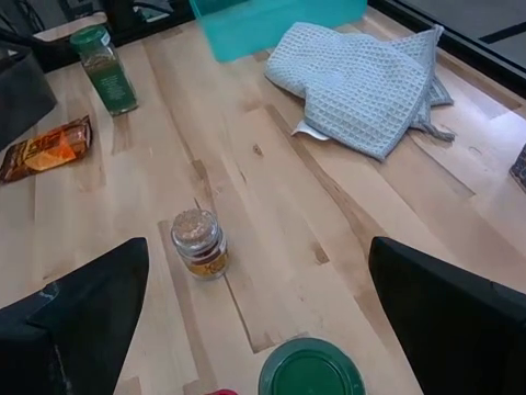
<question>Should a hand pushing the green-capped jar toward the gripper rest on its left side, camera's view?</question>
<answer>yes</answer>
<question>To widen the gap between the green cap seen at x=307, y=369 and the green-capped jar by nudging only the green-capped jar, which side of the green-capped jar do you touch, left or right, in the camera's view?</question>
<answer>right</answer>
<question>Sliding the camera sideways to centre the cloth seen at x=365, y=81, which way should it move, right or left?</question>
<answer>right</answer>
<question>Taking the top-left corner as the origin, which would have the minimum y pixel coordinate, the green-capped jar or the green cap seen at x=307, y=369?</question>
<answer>the green-capped jar</answer>
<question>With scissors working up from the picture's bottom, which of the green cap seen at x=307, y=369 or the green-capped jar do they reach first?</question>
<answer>the green cap</answer>
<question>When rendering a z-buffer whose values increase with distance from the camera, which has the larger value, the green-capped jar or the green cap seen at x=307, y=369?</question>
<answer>the green-capped jar</answer>
